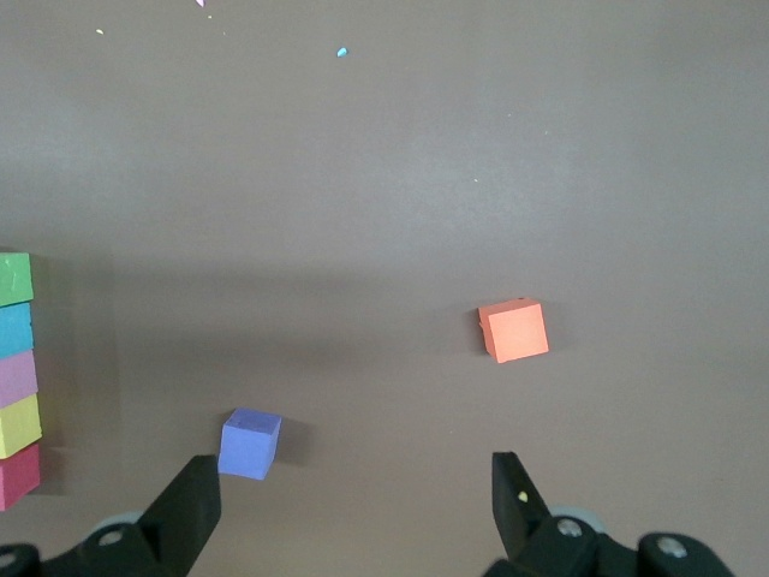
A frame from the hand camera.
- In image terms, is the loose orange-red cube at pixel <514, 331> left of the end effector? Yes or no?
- No.
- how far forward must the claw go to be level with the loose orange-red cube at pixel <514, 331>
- Around 0.370 meters.
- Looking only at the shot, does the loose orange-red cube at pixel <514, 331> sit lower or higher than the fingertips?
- Higher.
